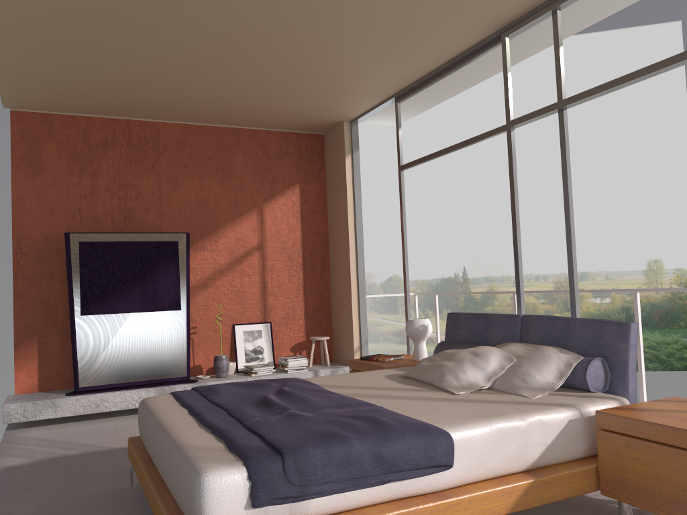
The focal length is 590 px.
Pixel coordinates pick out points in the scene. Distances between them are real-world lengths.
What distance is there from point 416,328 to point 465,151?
64.5ft

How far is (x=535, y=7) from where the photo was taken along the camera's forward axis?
431cm

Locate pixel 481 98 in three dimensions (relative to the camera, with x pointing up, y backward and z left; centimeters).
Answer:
(622, -2334, -541)

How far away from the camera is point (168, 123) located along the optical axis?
6730 mm

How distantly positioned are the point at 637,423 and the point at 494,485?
2.21 ft

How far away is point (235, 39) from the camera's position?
183 inches

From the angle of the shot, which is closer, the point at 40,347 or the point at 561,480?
the point at 561,480

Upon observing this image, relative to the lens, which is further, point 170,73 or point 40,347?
point 40,347

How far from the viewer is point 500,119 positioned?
2312 cm

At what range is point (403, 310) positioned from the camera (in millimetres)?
23771

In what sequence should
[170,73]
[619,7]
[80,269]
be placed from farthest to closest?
1. [80,269]
2. [170,73]
3. [619,7]

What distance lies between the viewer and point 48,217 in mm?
6142

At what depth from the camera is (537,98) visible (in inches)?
899

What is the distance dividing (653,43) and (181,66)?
2198 cm

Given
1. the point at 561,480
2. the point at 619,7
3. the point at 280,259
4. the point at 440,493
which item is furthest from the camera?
the point at 280,259

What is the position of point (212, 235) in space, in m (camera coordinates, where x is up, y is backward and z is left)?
(0.26, -6.86, 1.51)

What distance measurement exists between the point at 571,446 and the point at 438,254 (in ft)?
68.5

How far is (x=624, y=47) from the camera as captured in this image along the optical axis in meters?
22.1

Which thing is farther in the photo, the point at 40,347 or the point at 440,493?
the point at 40,347

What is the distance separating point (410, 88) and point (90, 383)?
4.26m

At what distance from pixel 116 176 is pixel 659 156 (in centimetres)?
2088

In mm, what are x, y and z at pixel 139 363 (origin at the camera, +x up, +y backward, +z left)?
(-1063, -5985, 2048)

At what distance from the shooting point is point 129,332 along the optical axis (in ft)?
19.6
